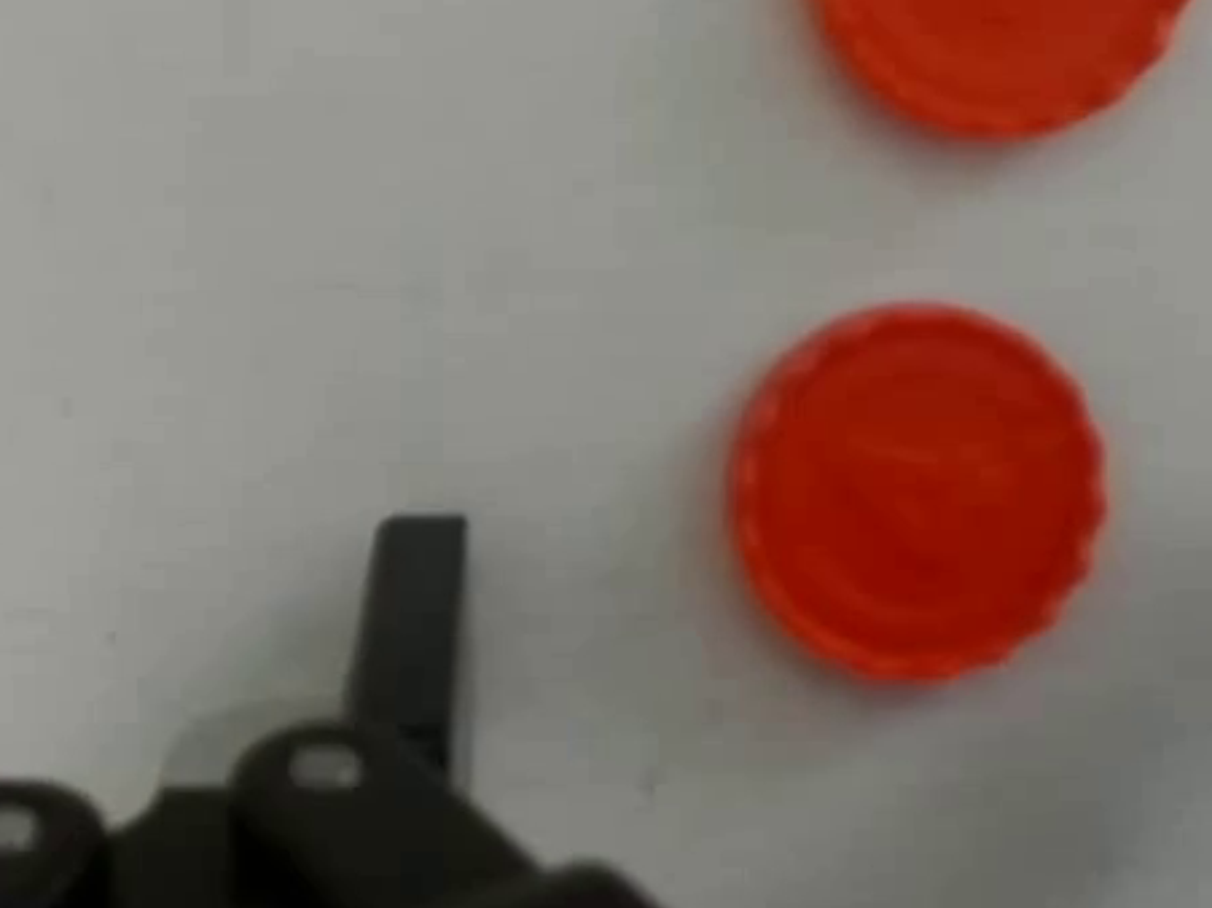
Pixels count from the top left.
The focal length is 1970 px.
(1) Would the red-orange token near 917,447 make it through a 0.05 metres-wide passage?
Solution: Yes
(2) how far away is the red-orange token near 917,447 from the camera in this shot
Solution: Around 16.4 centimetres
